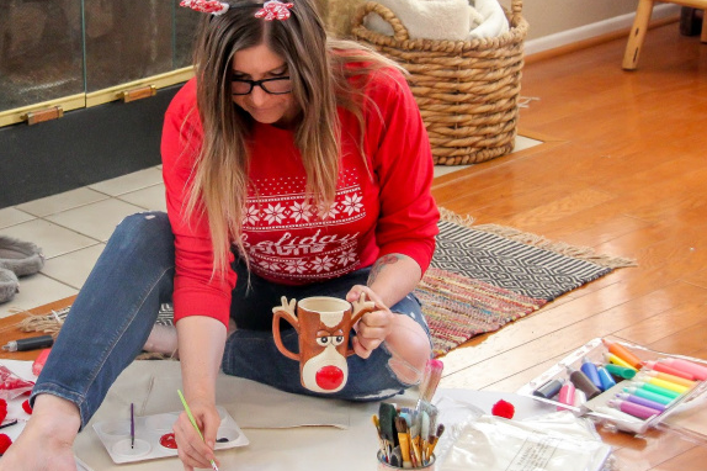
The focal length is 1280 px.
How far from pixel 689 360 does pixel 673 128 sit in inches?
61.6

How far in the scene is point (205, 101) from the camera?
5.81 ft

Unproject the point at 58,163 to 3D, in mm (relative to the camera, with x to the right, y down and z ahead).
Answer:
(-723, -177, 3115)

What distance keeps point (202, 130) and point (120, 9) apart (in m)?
1.47

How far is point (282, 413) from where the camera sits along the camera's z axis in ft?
6.66

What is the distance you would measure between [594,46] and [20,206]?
7.54 feet

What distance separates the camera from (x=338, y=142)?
1866 millimetres

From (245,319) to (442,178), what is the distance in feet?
4.18

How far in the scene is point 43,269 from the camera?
8.73 ft

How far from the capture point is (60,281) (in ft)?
8.56

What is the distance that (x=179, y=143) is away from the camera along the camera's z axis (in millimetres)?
1877

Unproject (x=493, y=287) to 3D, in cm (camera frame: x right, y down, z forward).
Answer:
(29, 11, 262)

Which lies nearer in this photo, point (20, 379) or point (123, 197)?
point (20, 379)

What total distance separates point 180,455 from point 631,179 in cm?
183

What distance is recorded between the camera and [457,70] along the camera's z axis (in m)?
3.23

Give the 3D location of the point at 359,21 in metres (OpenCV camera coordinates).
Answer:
(0.01, -0.56, 3.38)

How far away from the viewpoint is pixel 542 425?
1997 millimetres

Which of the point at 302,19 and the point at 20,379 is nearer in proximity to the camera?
the point at 302,19

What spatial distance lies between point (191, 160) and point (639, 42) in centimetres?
266

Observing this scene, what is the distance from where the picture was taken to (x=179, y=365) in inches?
86.8

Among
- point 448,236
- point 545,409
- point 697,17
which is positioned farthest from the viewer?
point 697,17

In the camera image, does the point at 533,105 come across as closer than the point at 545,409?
No

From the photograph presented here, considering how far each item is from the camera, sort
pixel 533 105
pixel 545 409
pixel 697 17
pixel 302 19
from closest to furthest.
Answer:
pixel 302 19, pixel 545 409, pixel 533 105, pixel 697 17
